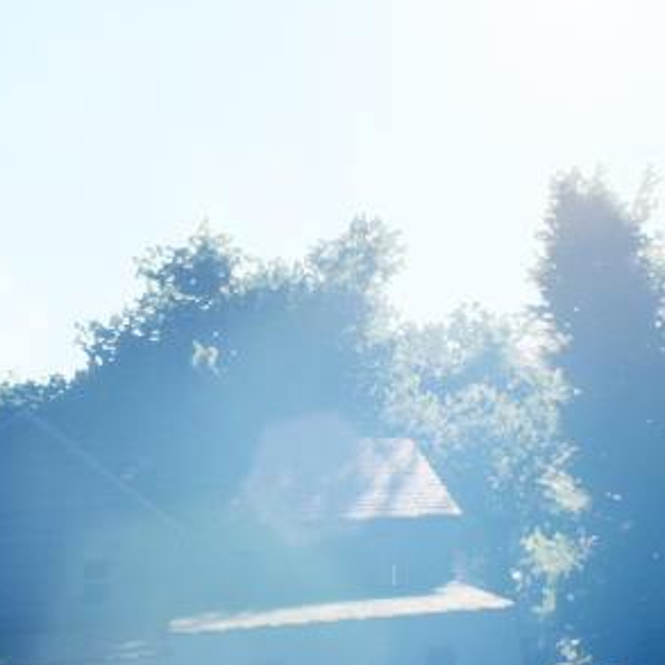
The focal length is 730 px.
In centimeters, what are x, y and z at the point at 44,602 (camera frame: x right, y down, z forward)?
(-928, 891, 2376)

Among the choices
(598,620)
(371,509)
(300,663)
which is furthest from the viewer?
(371,509)

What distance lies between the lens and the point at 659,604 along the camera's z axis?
16.7 metres

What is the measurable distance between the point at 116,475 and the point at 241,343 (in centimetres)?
2335

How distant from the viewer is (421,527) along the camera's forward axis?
27100 mm

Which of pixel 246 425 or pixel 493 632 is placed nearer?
pixel 493 632

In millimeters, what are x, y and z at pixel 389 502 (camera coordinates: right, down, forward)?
(2263, 6741, 27699)

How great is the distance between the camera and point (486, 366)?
63.2 metres

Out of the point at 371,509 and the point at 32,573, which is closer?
the point at 32,573

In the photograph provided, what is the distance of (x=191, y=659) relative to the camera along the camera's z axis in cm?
1942

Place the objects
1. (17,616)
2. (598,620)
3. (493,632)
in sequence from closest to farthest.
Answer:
1. (598,620)
2. (493,632)
3. (17,616)

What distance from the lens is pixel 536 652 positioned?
26.0 metres

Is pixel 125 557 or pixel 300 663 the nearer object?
pixel 300 663

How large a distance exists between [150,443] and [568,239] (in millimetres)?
19148

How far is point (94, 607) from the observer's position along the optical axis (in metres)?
24.0

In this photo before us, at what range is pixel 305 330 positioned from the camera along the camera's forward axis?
142 ft

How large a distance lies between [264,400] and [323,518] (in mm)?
9855

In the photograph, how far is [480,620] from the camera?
837 inches

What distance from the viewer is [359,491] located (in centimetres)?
2839

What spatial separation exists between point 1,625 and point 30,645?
10.7 ft

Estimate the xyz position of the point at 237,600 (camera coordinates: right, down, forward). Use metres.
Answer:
(-3.11, 9.05, 23.97)

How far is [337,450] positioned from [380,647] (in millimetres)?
12040

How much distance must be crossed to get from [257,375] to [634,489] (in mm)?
24090
